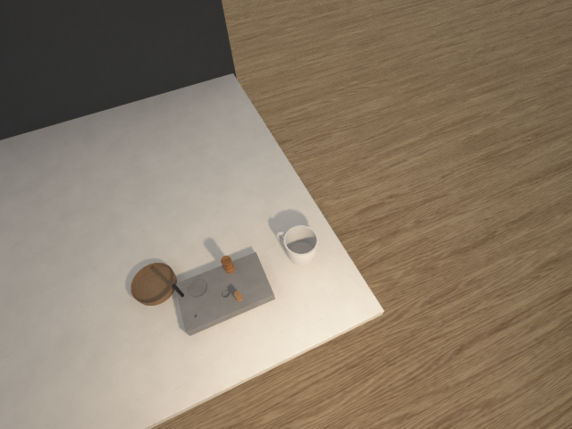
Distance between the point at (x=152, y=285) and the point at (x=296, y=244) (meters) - 0.340 metres
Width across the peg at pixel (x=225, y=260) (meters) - 0.022 metres
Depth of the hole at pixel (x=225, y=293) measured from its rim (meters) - 0.007 metres
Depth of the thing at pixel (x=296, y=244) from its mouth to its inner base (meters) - 0.057 metres
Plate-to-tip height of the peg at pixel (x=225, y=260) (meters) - 0.044 metres
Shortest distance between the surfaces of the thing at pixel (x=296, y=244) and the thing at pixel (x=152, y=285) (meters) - 0.245 metres
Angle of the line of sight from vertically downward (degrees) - 35 deg
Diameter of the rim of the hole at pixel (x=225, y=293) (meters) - 0.018 metres
